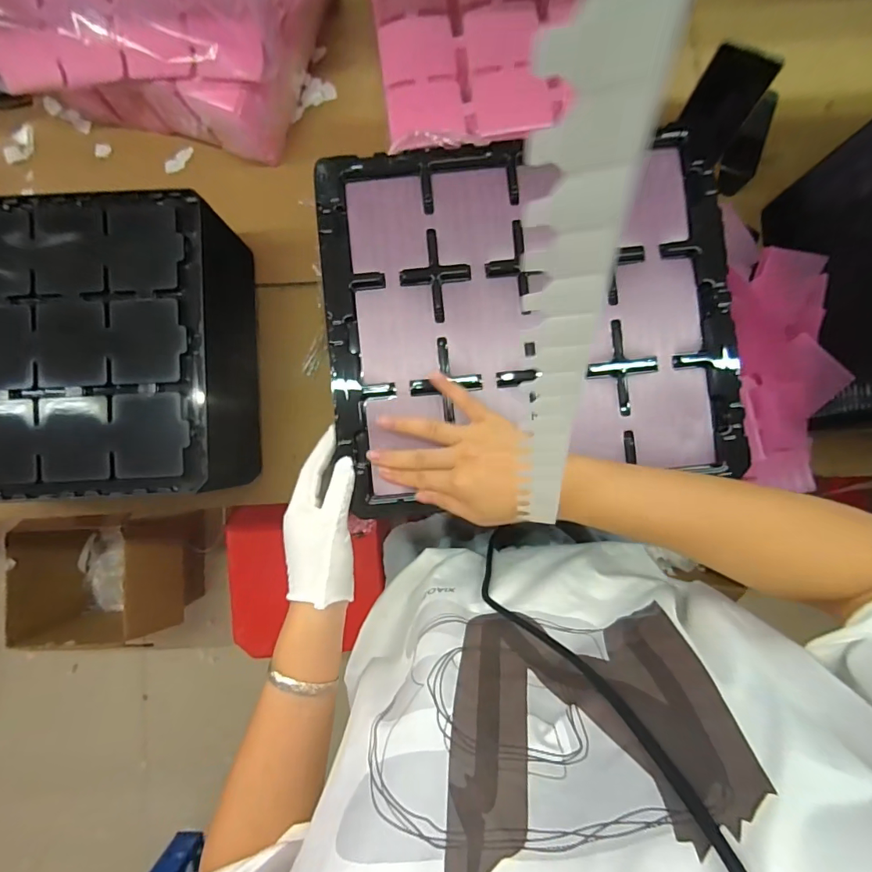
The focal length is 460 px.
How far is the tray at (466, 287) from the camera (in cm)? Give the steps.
Edge pixels: (328, 341), (731, 295)
Actual size: about 38.1 cm
Size in pixels = sqrt((731 - 328)^2 + (341 - 295)^2) = 406 px
Depth = focal length * actual size / size in pixels = 460 * 38.1 / 406 = 43.2 cm
